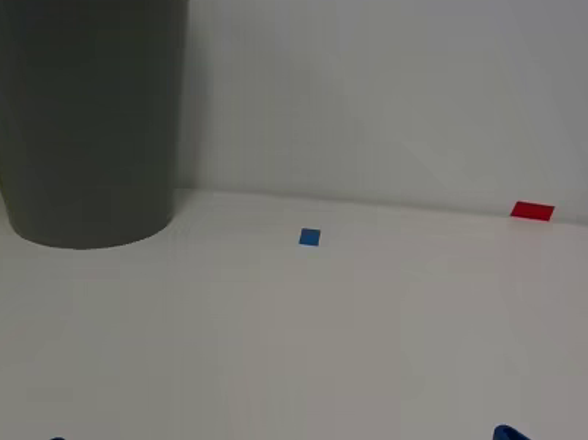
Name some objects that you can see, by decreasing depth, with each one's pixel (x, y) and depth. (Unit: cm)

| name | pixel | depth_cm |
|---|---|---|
| red square | [522, 209] | 65.0 |
| blue square | [309, 237] | 57.0 |

